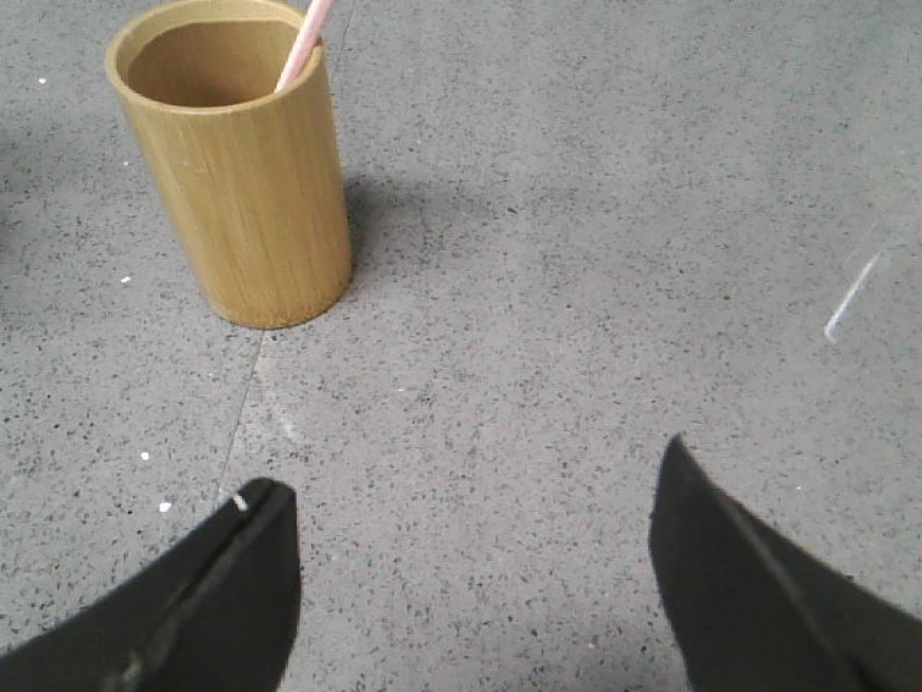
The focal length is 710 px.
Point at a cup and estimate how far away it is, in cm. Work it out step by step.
Position in the image: (241, 157)
Edges: (160, 194), (332, 120)
Apparent span = sqrt((332 - 160)^2 + (194 - 120)^2) = 187 px
Physical span: about 7.7 cm
Depth = focal length * physical span / apparent span = 710 * 7.7 / 187 = 29.2 cm
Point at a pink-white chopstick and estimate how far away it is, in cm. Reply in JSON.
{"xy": [309, 39], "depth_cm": 27.4}
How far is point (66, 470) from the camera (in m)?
0.314
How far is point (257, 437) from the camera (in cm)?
32.4
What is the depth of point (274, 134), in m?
0.268
